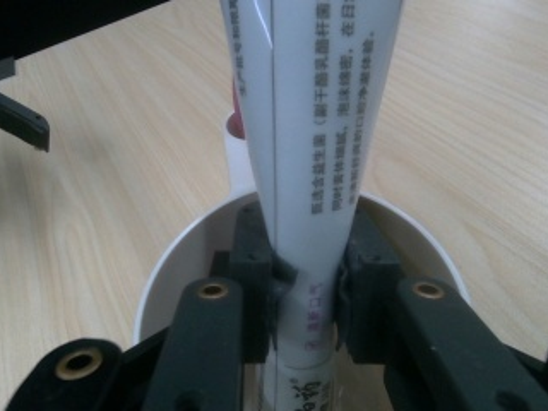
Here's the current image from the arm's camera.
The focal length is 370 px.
From where the picture was taken, the toothpaste tube at (310,172) is about 63 mm away.
The actual distance between point (538,16) and the toothpaste tube at (310,172) is close to 384 mm.
Ranking point (538,16) and point (540,141) by depth, the farther comes out as point (538,16).
